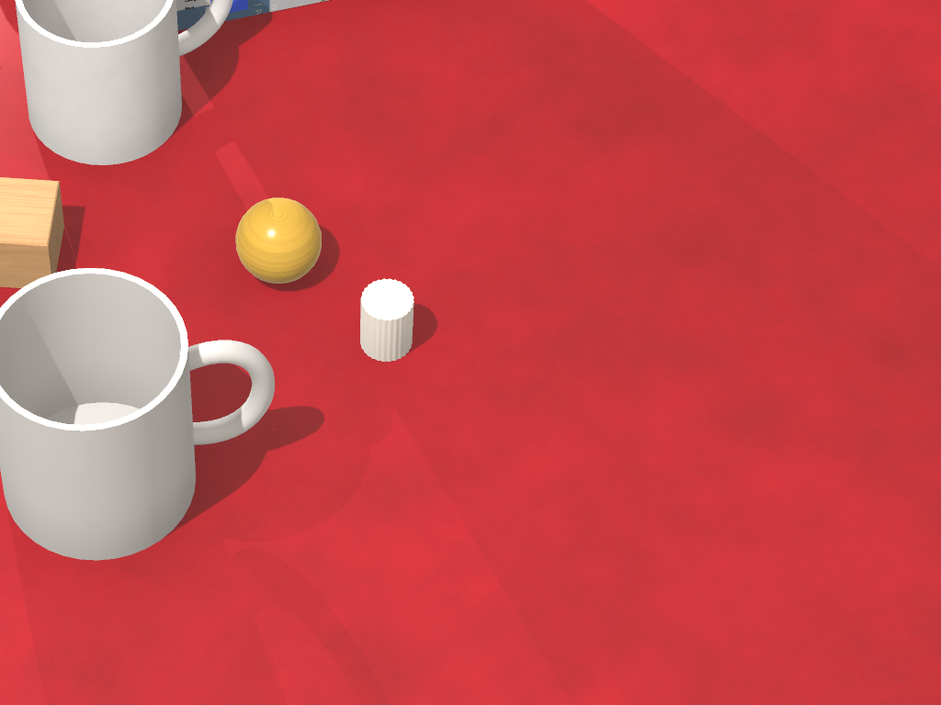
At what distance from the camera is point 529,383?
1329 mm

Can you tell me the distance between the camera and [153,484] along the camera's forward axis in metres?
1.234

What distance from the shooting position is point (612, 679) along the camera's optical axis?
123.8 centimetres

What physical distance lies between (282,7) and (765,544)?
384mm

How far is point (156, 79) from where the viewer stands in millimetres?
1367

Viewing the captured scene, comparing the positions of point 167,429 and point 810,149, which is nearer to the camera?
point 167,429

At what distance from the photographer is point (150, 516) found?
125.0 cm

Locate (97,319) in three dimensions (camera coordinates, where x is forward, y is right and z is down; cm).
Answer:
(125.9, -16.1, -1.4)

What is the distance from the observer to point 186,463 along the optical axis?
4.112 feet

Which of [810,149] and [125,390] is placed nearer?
[125,390]

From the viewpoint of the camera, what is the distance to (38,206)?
133.5 centimetres

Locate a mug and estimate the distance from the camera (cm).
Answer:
(96,375), 129.1 cm

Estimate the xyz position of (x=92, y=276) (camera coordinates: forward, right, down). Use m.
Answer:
(1.234, -0.160, -0.032)

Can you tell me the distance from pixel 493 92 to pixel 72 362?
276 mm

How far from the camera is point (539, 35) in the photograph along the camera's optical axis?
1459mm

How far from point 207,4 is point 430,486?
0.297 meters

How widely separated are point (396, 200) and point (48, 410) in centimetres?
20.4

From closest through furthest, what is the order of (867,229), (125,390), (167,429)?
(167,429), (125,390), (867,229)
